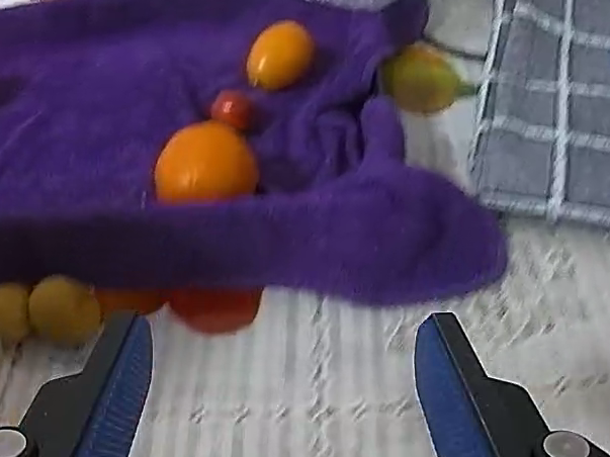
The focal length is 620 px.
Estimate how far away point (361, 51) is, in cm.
30.1
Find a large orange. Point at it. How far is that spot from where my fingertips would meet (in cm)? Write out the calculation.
Where the fingertips would meet: pixel (286, 337), depth ≈ 12.9 cm
Large orange: pixel (204, 160), depth ≈ 24.7 cm
Ahead = object depth − fingertip depth = 24.7 − 12.9 = 11.8 cm
Right of the fingertips ≈ -3.2 cm
Down from the fingertips ≈ -3.9 cm
Total distance = √(ahead² + right² + down²) = √(11.8² + (-3.2)² + (-3.9)²) = 12.8 cm
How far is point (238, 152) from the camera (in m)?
0.25
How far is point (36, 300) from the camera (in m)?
0.22
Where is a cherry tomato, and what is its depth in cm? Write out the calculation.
Pixel: (204, 310)
Edges: (173, 312), (258, 311)
Apparent span = √((258 − 173)² + (312 − 311)²) = 85 px
Physical span ≈ 3.4 cm
Depth = focal length × physical span ÷ apparent span = 620 × 3.4 ÷ 85 = 24.8 cm
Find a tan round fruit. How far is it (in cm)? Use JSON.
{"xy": [64, 310], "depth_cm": 22.0}
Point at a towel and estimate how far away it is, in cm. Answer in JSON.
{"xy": [41, 187], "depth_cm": 29.9}
